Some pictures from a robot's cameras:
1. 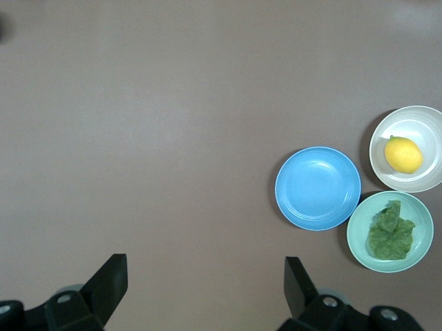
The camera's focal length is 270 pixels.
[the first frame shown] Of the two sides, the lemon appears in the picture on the right.
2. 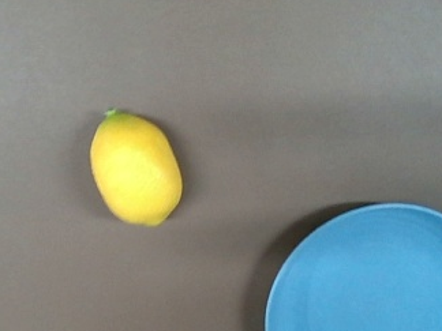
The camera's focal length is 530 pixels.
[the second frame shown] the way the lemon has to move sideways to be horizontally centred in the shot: right.
